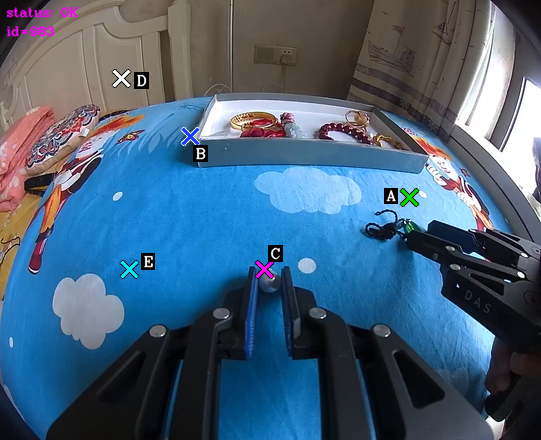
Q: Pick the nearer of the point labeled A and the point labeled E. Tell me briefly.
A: the point labeled E
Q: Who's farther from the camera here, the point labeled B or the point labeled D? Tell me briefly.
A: The point labeled D sits farther back.
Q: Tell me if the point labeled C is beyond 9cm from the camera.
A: yes
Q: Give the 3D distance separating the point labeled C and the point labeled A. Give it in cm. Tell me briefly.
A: I get 19cm.
